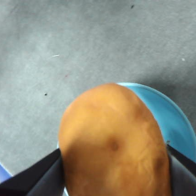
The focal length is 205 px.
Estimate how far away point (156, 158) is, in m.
0.097
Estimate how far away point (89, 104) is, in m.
0.106
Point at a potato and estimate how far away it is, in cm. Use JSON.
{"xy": [114, 153], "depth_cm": 9.4}
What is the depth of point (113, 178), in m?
0.091
